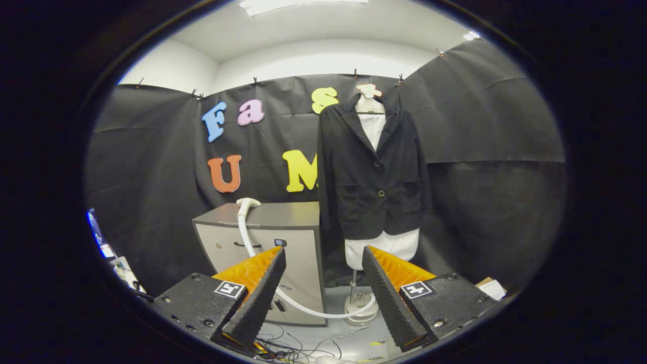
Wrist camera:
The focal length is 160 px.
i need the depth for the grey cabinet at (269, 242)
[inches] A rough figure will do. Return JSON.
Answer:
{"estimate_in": 20}
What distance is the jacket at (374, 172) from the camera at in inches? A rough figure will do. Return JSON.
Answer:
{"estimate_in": 23}
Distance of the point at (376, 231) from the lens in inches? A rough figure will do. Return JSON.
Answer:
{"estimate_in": 22}
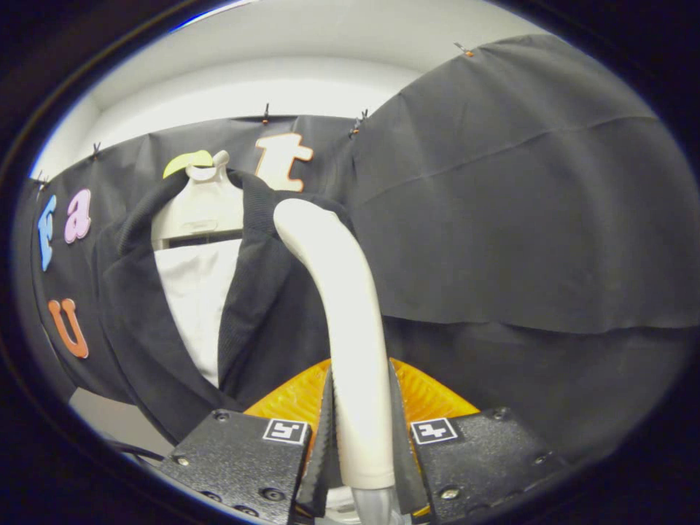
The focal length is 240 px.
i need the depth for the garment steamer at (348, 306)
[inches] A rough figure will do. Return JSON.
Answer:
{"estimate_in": 4}
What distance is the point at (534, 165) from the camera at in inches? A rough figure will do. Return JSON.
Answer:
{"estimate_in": 10}
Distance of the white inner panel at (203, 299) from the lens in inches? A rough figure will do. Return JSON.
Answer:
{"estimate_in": 9}
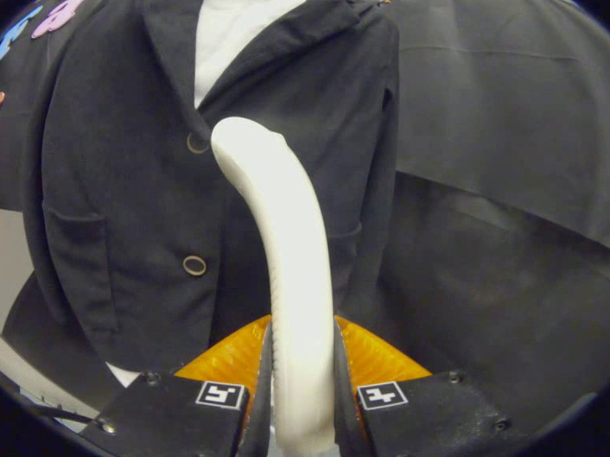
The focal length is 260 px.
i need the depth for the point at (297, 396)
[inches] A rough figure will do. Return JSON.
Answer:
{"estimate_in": 4}
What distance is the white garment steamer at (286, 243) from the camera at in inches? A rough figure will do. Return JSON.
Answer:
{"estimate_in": 5}
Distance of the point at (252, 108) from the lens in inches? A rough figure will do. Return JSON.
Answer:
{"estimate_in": 7}
